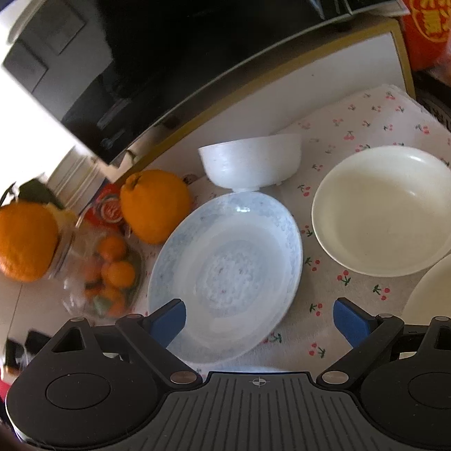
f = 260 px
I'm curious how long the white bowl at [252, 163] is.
9.8 centimetres
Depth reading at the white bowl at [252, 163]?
22.9 centimetres
